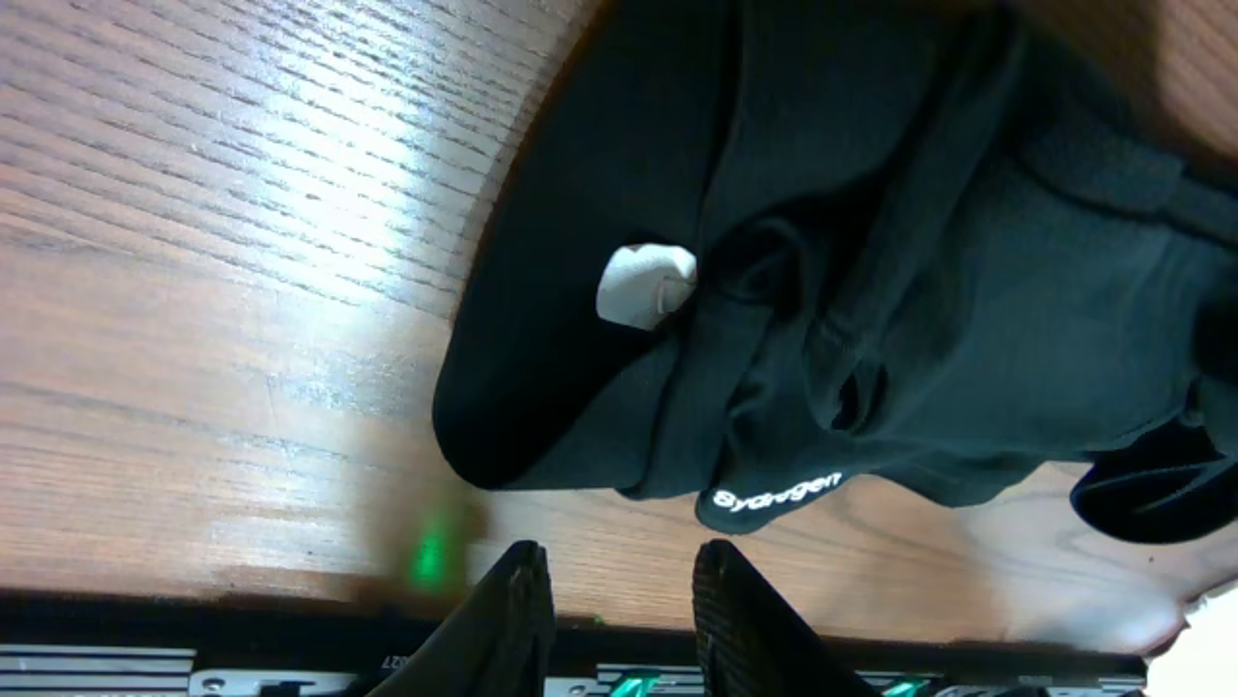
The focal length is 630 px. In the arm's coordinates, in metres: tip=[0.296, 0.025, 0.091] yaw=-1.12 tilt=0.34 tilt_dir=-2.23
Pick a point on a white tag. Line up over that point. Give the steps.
White tag: pixel (647, 287)
Going straight down, the gripper lands at: (564, 232)
Offset right in the picture: about 0.021 m
Offset up in the picture: about -0.017 m
Picture right, in the arm's axes = (cos(yaw), sin(yaw)) = (cos(-1.12), sin(-1.12)) = (0.436, -0.900)
Picture up, in the arm's axes = (-sin(yaw), cos(yaw)) = (0.900, 0.436)
Move = offset right * picture right + offset up * picture up = 0.021 * (0.436, -0.900) + (-0.017) * (0.900, 0.436) = (-0.006, -0.026) m
Target = tip + move = (0.296, 0.025) + (-0.006, -0.026) = (0.290, -0.001) m
Distance to move = sqrt((-0.006)^2 + (-0.026)^2) = 0.027 m
Lined up already (within 0.02 m)? 0.027 >= 0.02, so no
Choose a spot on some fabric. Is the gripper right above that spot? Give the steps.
Fabric: pixel (956, 322)
Going straight down, the gripper lands at: (564, 232)
Offset right in the picture: about 0.103 m
Offset up in the picture: about -0.021 m
Picture right, in the arm's axes = (cos(yaw), sin(yaw)) = (cos(-1.12), sin(-1.12)) = (0.436, -0.900)
Picture up, in the arm's axes = (-sin(yaw), cos(yaw)) = (0.900, 0.436)
Move = offset right * picture right + offset up * picture up = 0.103 * (0.436, -0.900) + (-0.021) * (0.900, 0.436) = (0.026, -0.102) m
Target = tip + move = (0.296, 0.025) + (0.026, -0.102) = (0.322, -0.077) m
Distance to move = sqrt(0.026^2 + (-0.102)^2) = 0.105 m
Lined up (within 0.02 m)? 0.105 >= 0.02, so no
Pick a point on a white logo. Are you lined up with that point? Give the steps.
White logo: pixel (728, 502)
Going straight down, the gripper lands at: (564, 232)
Offset right in the picture: about 0.048 m
Offset up in the picture: about -0.094 m
Picture right, in the arm's axes = (cos(yaw), sin(yaw)) = (cos(-1.12), sin(-1.12)) = (0.436, -0.900)
Picture up, in the arm's axes = (-sin(yaw), cos(yaw)) = (0.900, 0.436)
Move = offset right * picture right + offset up * picture up = 0.048 * (0.436, -0.900) + (-0.094) * (0.900, 0.436) = (-0.064, -0.084) m
Target = tip + move = (0.296, 0.025) + (-0.064, -0.084) = (0.232, -0.059) m
Distance to move = sqrt((-0.064)^2 + (-0.084)^2) = 0.106 m
Lined up (within 0.02 m)? 0.106 >= 0.02, so no
